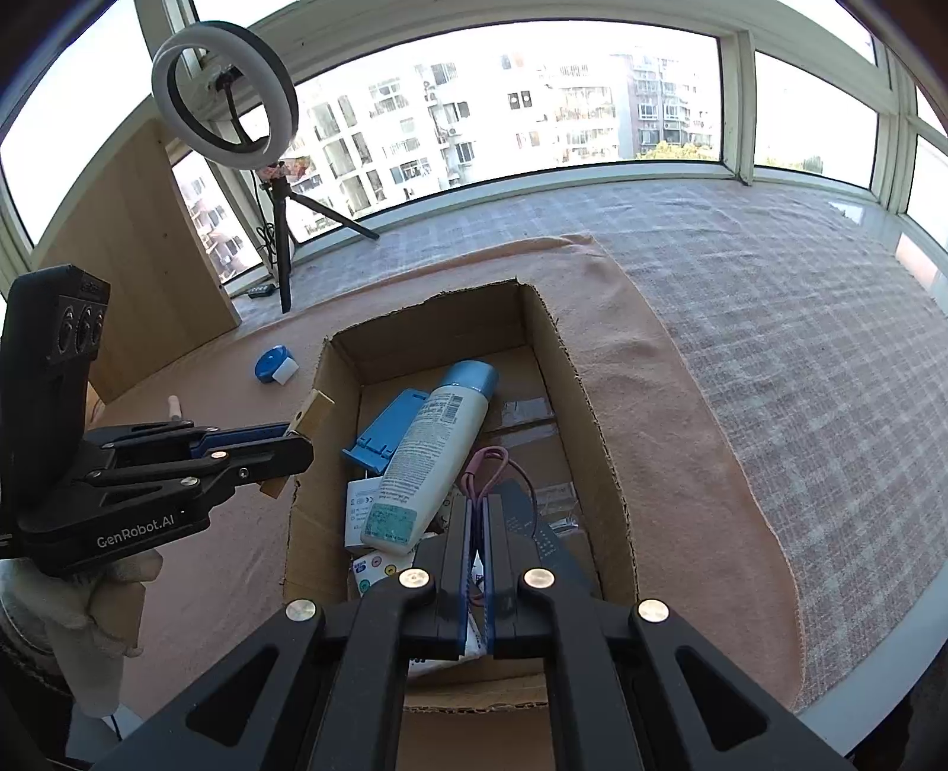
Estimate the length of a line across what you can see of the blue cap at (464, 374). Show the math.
Real size: about 3.6 cm
Opposite edges: (448, 370), (495, 384)
Apparent size = sqrt((495 - 448)^2 + (384 - 370)^2) = 49 px
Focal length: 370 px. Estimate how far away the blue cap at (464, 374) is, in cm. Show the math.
Depth = focal length * real size / apparent size = 370 * 3.6 / 49 = 27.2 cm
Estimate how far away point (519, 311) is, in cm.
28.0
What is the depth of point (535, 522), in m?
0.209
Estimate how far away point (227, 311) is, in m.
0.476
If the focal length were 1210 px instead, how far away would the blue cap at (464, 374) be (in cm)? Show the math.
Depth = focal length * real size / apparent size = 1210 * 3.6 / 49 = 88.9 cm
